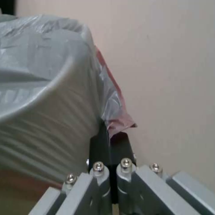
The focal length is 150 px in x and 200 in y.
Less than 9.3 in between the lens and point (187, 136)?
No
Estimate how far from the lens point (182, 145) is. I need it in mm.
The depth is 577 mm.
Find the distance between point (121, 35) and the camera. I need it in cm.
Maybe 56.5 cm.
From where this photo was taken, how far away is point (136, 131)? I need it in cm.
Approximately 60.8 cm.
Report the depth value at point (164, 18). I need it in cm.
Close to 52.4 cm.
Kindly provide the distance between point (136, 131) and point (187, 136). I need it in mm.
I get 190 mm.
